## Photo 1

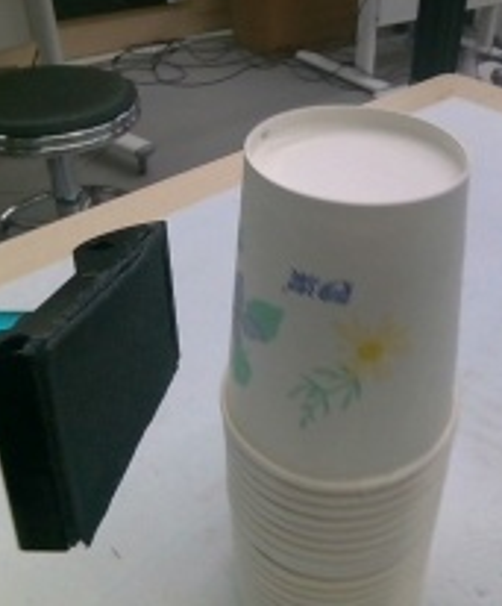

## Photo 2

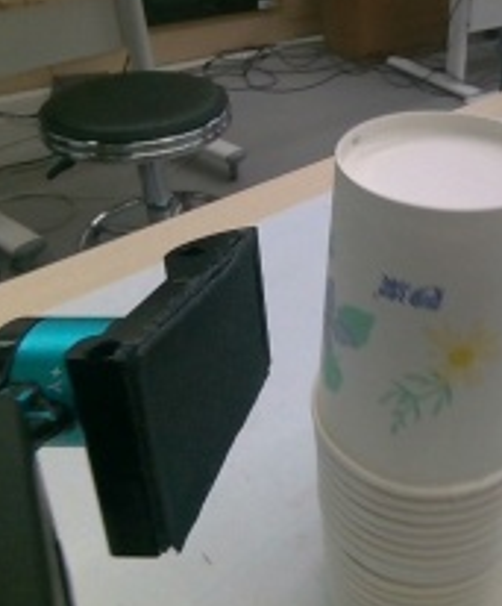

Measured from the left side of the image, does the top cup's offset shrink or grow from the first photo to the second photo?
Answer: grow
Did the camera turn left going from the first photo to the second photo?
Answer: yes
